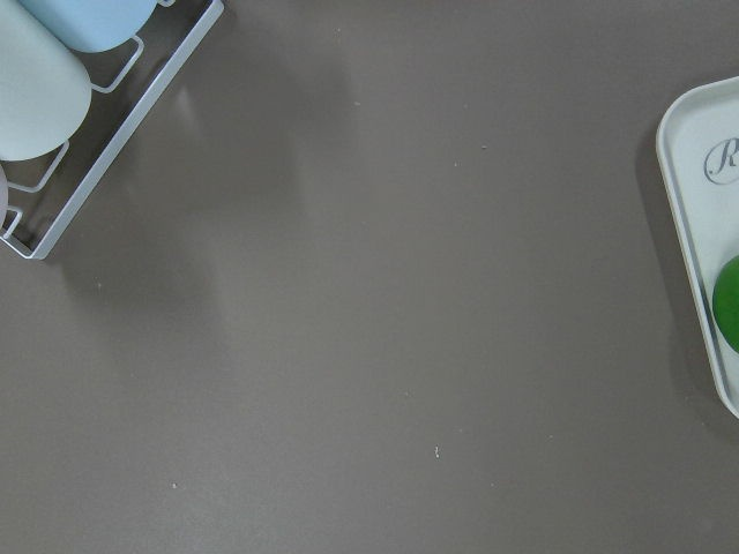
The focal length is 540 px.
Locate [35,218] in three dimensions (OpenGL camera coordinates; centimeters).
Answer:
(-24.3, 4.5, -38.9)

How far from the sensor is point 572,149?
353mm

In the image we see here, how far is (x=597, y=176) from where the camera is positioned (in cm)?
35.2

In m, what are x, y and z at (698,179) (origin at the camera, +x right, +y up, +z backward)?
(0.211, 0.065, -0.344)

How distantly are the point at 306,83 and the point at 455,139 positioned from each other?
0.358ft

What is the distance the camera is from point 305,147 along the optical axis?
37.0 cm

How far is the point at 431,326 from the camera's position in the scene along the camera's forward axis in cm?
36.3

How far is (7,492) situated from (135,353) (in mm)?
146

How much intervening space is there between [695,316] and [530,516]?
17.0 cm

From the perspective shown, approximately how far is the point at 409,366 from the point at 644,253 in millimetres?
171

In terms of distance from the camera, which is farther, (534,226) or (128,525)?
(128,525)

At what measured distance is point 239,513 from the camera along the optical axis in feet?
1.242

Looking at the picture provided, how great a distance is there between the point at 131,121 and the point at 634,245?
1.153 ft

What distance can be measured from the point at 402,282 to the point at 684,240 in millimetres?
180

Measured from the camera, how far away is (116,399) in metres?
0.386

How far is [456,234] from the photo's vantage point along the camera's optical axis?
0.361m

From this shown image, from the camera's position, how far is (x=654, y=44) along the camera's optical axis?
34.7 cm

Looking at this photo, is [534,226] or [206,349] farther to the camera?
[206,349]

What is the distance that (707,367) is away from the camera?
13.64 inches

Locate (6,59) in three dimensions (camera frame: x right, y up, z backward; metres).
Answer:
(-0.174, 0.106, -0.256)

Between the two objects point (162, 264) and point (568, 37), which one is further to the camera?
point (162, 264)
